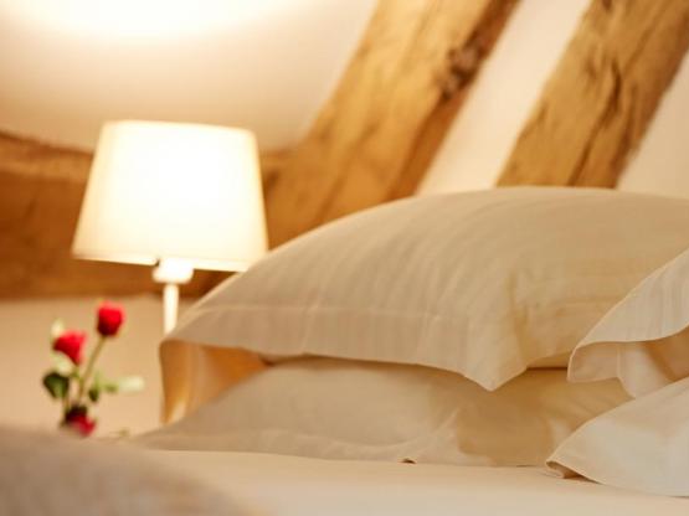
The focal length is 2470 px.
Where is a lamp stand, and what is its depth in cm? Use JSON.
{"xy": [171, 287], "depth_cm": 333.5}
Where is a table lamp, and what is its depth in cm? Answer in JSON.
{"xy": [171, 202], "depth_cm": 327.2}
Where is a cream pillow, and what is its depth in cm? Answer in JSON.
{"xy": [440, 284], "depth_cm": 247.2}
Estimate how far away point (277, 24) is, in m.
3.451
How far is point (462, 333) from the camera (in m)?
2.418
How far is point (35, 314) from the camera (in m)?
3.480
